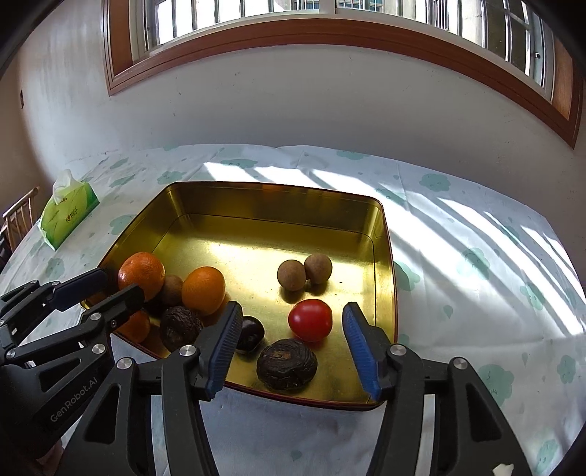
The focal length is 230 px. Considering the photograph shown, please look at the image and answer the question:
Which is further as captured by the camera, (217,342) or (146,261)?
(146,261)

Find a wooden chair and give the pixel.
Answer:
(18, 216)

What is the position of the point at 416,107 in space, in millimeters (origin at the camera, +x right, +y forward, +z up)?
(275, 369, 309)

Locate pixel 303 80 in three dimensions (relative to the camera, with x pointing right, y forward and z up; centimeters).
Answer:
(2.5, 40.3, 37.5)

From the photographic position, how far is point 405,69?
0.316 metres

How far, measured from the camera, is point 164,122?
549 mm

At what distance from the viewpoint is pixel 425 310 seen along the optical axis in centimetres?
16.9

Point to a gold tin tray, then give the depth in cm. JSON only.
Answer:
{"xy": [278, 205], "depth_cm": 23.1}

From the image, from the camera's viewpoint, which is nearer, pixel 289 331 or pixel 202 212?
pixel 289 331

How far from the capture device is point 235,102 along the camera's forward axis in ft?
1.555

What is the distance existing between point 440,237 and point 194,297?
0.884 ft

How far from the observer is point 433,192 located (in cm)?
30.0

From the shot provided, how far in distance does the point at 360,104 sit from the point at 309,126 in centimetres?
13.3

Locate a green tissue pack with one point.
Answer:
(68,214)

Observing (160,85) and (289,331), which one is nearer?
(289,331)

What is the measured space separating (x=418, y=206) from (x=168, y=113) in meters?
0.708

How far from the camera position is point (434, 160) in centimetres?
43.8

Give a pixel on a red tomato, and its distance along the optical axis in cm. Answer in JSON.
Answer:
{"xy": [310, 319], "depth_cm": 14.5}

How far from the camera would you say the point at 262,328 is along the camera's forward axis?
0.148 metres

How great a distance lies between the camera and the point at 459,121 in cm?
34.6

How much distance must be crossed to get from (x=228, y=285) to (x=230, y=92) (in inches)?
20.05

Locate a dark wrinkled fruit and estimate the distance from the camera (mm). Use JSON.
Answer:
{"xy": [286, 363], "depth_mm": 120}
